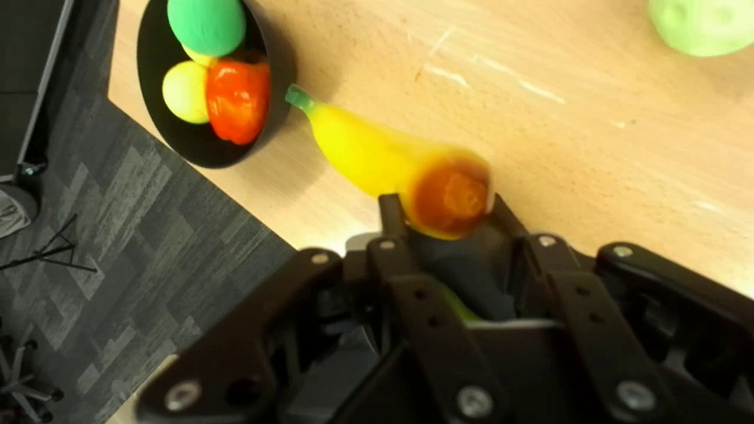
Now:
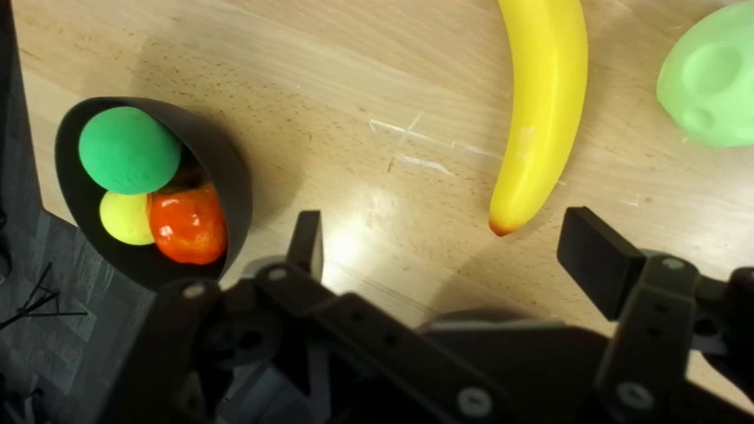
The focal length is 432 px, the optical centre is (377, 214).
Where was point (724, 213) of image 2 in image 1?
[697, 134]
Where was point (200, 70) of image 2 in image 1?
out of view
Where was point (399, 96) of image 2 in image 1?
[437, 12]
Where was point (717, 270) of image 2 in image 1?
[686, 189]
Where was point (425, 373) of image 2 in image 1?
on the gripper
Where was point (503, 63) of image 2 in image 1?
out of view
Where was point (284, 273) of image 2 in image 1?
on the gripper
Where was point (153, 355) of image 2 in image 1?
on the gripper
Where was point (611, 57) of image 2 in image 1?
out of view
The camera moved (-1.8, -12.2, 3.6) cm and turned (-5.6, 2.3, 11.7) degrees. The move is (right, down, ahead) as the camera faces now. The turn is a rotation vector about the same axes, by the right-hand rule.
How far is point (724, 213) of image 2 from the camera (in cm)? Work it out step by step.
Match in image 1: (697, 134)
Lens distortion: small
Corrected for the turn = (697, 134) rotated by (5.6, -2.3, -11.7) degrees = (653, 30)
Parallax in y = 30 - 213 = -183 px
Pixels from centre = 30 - 214 = -184 px
Depth = (focal length * move down - pixels from centre * move ahead) / parallax = (432 * (-12.2) - (-184) * 3.6) / (-183) = (-5270.4 - (-662.4)) / (-183) = -4608 / (-183) = 25.2 cm
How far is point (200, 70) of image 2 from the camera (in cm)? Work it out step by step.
Match in image 1: out of view, so can't triangulate
Depth: about 36.4 cm
